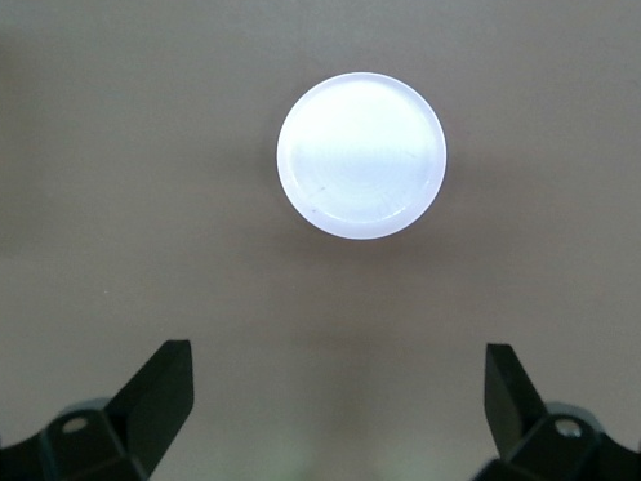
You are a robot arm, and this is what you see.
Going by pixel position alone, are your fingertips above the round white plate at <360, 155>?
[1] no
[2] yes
1
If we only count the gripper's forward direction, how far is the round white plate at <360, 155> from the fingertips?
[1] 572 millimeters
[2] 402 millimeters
2
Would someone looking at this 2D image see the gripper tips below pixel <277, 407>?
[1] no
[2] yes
1
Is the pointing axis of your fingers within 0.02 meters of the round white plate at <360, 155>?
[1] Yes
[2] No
2
